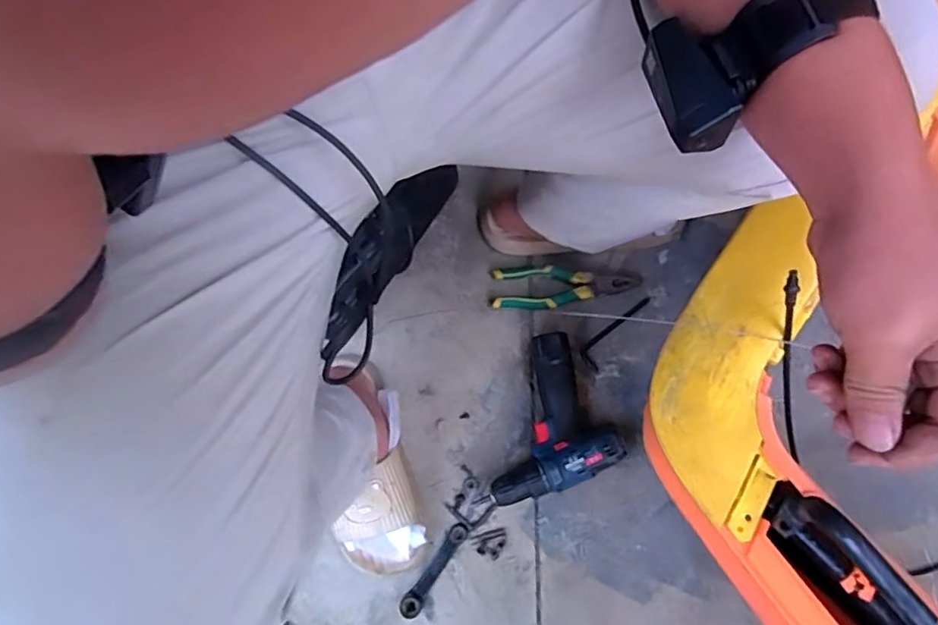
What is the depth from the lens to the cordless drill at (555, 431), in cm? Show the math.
Opposite edges: (554, 331), (554, 493)
True size across the view ≈ 21.4 cm
Size in the image = 493 - 331 = 162 px
Focal length ≈ 560 px
Depth = focal length * true size / size in the image = 560 * 21.4 / 162 = 74.0 cm
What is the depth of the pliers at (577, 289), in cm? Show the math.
Opposite edges: (491, 277), (640, 277)
True size across the view ≈ 21.0 cm
Size in the image = 640 - 491 = 149 px
Depth = focal length * true size / size in the image = 560 * 21.0 / 149 = 78.9 cm
